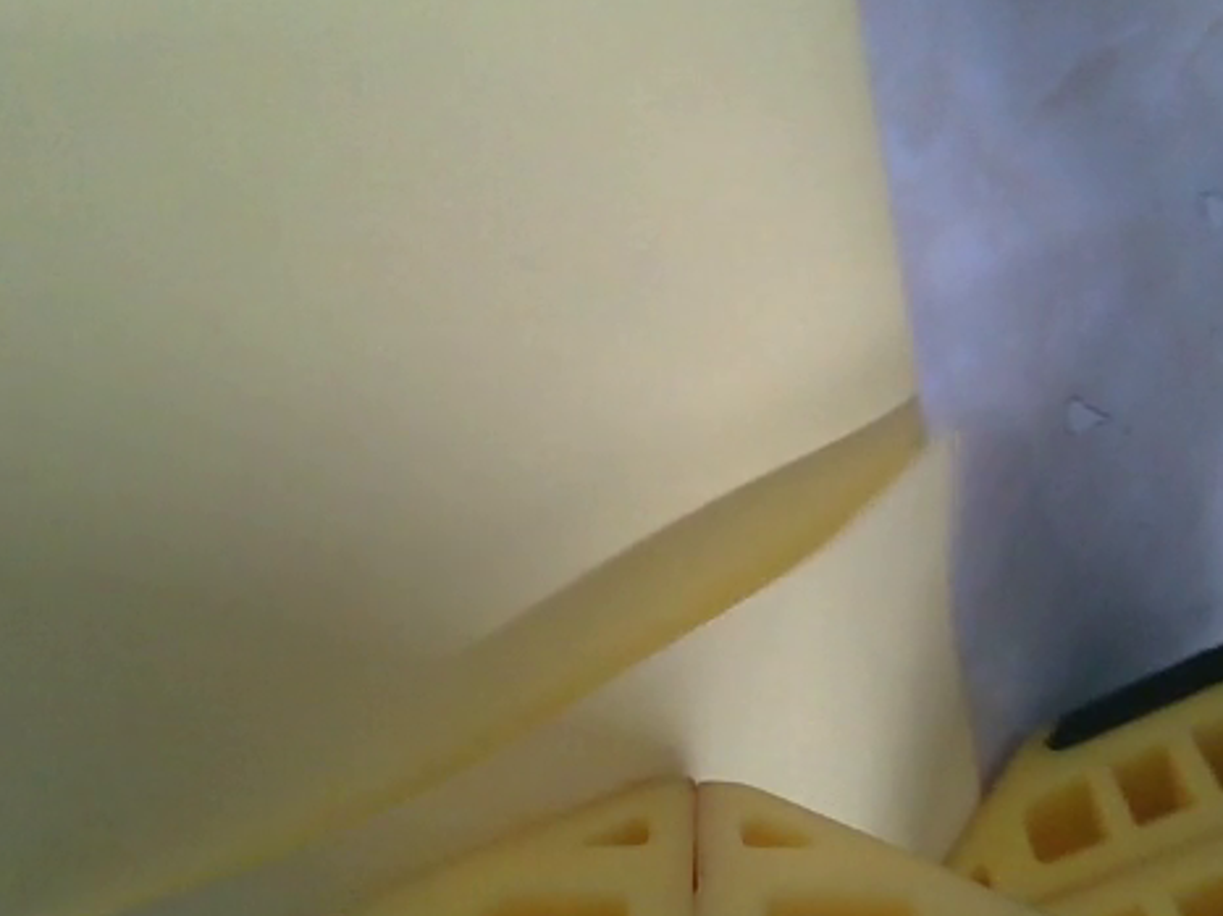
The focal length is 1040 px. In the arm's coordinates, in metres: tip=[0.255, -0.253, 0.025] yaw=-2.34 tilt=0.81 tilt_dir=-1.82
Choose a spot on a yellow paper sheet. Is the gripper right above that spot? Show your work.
Yellow paper sheet: pixel (373, 208)
Where the gripper would land: (622, 800)
Error right in the picture ~ -0.025 m
Error up in the picture ~ 0.055 m
Picture right, in the arm's axes = (cos(yaw), sin(yaw)) = (cos(-2.34), sin(-2.34)) = (-0.696, -0.718)
Picture up, in the arm's axes = (-sin(yaw), cos(yaw)) = (0.718, -0.696)
Move = error right * picture right + error up * picture up = -0.025 * (-0.696, -0.718) + 0.055 * (0.718, -0.696) = (0.057, -0.020) m
Goal = tip + move = (0.255, -0.253) + (0.057, -0.020) = (0.312, -0.273) m
Length of the move = sqrt(0.057**2 + (-0.020)**2) = 0.060 m
Lined up (within 0.02 m)? 0.060 >= 0.02, so no
